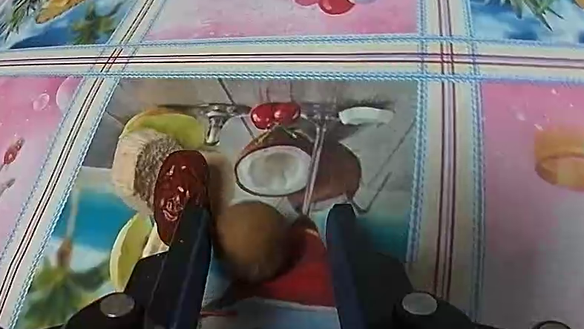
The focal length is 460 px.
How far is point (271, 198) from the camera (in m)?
0.14
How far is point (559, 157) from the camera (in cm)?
12.1
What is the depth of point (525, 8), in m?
0.16
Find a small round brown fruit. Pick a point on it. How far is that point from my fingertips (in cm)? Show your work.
Where the fingertips would meet: at (271, 225), depth ≈ 12.9 cm
Small round brown fruit: at (250, 229), depth ≈ 11.9 cm
Forward = object depth - fingertip depth = 11.9 - 12.9 = -1.0 cm
Right of the fingertips ≈ -0.6 cm
Down from the fingertips ≈ -0.2 cm
Straight-line distance = √(forward² + right² + down²) = √((-1.0)² + (-0.6)² + (-0.2)²) = 1.2 cm
